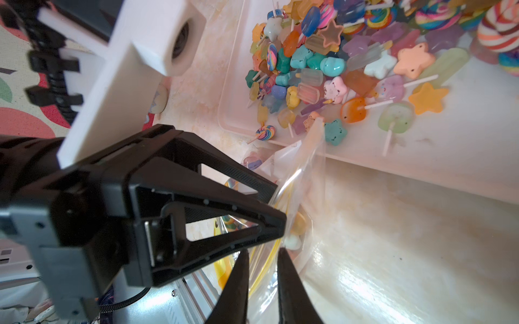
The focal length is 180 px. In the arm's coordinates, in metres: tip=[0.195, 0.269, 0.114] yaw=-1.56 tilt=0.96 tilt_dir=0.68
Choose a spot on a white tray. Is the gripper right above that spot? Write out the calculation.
White tray: pixel (456, 150)
Where the gripper would land: (335, 235)
Error right in the image ≈ 0.089 m
Error up in the image ≈ 0.060 m
Image right, in the arm's axes = (cos(yaw), sin(yaw)) = (cos(-1.56), sin(-1.56)) = (0.011, -1.000)
Image up, in the arm's axes = (-sin(yaw), cos(yaw)) = (1.000, 0.011)
Move = error right × image right + error up × image up = 0.089 × (0.011, -1.000) + 0.060 × (1.000, 0.011) = (0.061, -0.088) m
New position = tip + move = (0.195, 0.269) + (0.061, -0.088) = (0.256, 0.181) m
Distance to move = √(0.061² + (-0.088)²) = 0.107 m
Lined up (within 0.02 m)? 0.107 ≥ 0.02, so no
